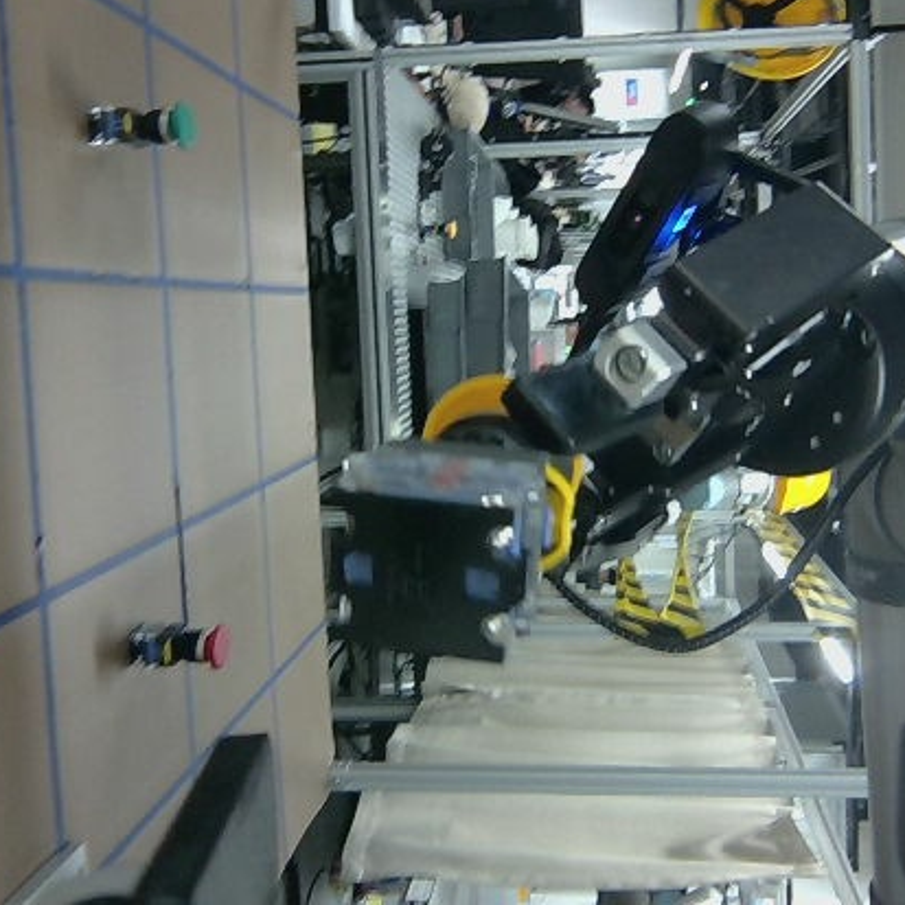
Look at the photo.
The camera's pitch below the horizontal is 9 deg.
